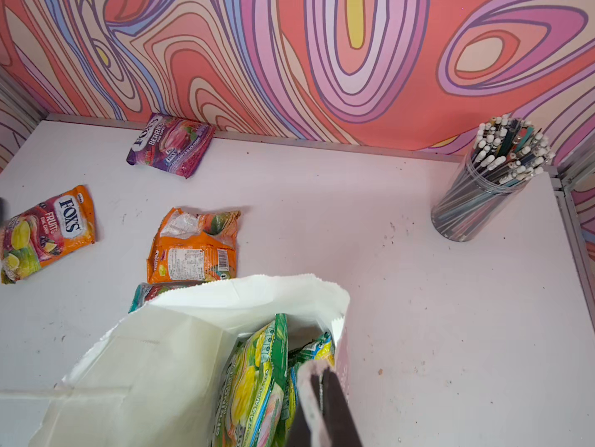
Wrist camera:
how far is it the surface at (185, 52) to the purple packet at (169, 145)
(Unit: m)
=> 0.164 metres
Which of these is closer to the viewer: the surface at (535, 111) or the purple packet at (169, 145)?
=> The surface at (535, 111)
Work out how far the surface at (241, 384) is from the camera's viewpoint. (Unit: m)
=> 0.258 metres
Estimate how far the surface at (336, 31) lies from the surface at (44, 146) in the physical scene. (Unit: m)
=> 0.662 metres
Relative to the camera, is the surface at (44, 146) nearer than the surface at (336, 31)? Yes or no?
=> No
